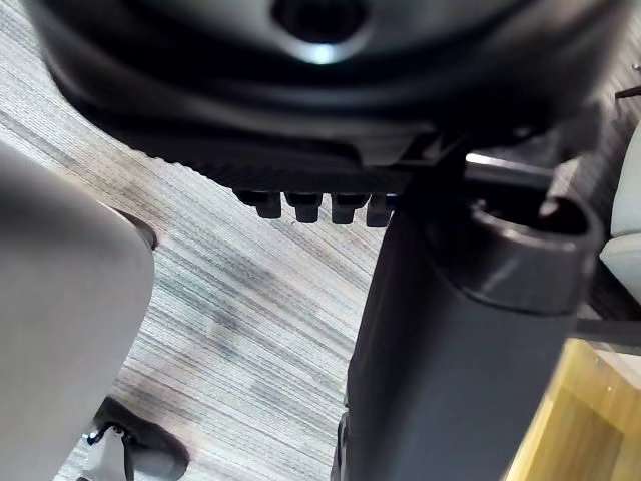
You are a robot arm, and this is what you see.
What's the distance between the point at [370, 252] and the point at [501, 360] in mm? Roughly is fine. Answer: It comes to 579 mm.
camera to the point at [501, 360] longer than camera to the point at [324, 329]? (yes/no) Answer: no
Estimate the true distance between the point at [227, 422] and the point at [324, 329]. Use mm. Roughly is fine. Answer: 227 mm or so.
